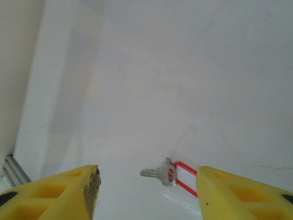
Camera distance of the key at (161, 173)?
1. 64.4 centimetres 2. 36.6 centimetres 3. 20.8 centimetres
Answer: 3
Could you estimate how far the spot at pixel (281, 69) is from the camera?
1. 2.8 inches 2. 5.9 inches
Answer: 2
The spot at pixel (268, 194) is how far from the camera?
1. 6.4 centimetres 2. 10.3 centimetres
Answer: 1
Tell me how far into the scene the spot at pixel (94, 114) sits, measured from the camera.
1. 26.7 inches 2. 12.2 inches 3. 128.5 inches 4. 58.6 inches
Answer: 2
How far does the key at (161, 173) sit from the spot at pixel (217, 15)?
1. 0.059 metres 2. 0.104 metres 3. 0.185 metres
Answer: 3
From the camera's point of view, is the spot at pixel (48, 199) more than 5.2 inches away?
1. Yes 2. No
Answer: 2
